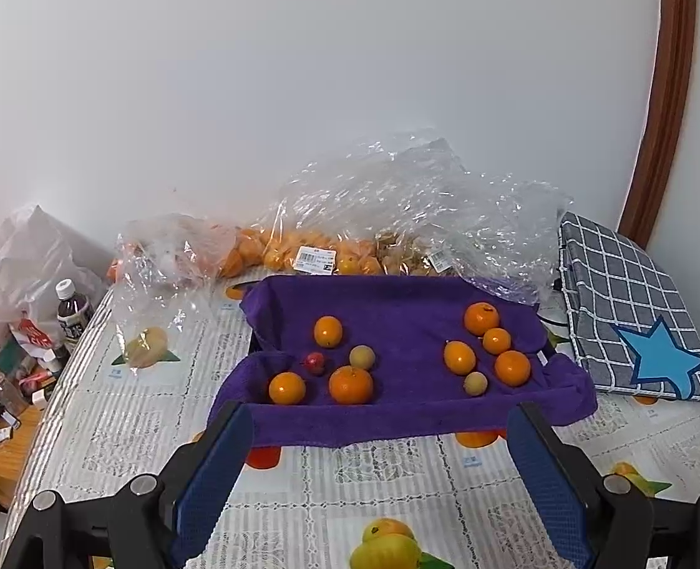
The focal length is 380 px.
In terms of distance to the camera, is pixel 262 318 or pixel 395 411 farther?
pixel 262 318

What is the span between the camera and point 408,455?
1.045ft

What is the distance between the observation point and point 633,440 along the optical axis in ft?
1.006

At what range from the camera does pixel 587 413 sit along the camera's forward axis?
34.1 cm

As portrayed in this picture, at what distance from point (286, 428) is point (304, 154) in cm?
41.9

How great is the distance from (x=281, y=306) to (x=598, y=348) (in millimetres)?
404

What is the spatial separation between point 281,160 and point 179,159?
0.556 feet

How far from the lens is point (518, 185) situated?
414 millimetres

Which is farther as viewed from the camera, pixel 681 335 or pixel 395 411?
pixel 681 335

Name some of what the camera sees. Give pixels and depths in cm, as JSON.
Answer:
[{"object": "purple towel", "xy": [404, 413], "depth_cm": 31.8}, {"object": "small red fruit", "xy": [315, 361], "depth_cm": 38.2}, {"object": "pale round fruit", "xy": [360, 356], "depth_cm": 38.9}, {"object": "bottle", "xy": [72, 310], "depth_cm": 45.8}, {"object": "blue star", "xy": [662, 357], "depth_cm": 38.0}]

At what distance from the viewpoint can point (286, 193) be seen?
0.554 metres

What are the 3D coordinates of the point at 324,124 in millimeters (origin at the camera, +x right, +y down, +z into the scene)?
(-43, -245, 554)

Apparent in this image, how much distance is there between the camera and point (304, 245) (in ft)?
1.823

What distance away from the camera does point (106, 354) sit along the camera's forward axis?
0.396 meters

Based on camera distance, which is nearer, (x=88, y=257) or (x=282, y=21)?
(x=282, y=21)

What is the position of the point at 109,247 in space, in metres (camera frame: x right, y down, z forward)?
(-0.456, -0.075, 0.622)

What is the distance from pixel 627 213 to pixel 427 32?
54.9 cm

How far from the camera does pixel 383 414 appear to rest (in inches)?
12.48
